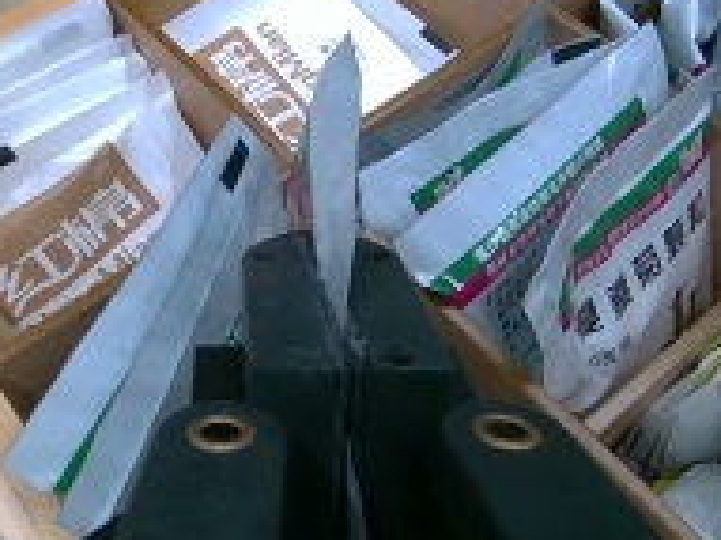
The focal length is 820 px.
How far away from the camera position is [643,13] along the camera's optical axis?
0.197 meters

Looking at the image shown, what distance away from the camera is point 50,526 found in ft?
0.385

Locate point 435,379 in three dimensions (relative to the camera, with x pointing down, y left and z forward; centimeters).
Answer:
(1.0, -0.6, 7.7)

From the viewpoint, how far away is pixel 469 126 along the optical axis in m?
0.156

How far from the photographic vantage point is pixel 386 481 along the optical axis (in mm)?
77

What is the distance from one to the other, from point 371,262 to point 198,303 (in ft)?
0.143

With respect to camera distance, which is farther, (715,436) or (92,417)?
(715,436)

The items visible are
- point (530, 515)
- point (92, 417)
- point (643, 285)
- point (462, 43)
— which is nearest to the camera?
point (530, 515)

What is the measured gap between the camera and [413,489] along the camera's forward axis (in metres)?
0.077

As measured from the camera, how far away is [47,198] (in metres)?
0.171

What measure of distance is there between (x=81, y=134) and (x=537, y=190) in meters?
0.099

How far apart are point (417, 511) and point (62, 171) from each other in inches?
5.17

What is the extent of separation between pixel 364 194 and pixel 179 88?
5.9 centimetres

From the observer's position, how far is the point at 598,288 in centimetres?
15.3

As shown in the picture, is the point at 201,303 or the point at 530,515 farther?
the point at 201,303

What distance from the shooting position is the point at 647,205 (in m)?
0.157

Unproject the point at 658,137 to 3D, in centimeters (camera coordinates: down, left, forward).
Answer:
(-2.4, -5.2, 15.5)

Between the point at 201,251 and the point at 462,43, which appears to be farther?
the point at 462,43

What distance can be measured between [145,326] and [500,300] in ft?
0.200

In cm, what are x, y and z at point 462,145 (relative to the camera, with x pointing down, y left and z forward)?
(-2.3, -1.8, 15.3)

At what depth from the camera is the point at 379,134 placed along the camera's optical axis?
15.4 cm

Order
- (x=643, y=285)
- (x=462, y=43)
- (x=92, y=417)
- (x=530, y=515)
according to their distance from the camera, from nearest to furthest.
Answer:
(x=530, y=515) → (x=92, y=417) → (x=643, y=285) → (x=462, y=43)

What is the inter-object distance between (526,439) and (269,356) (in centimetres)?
2.3
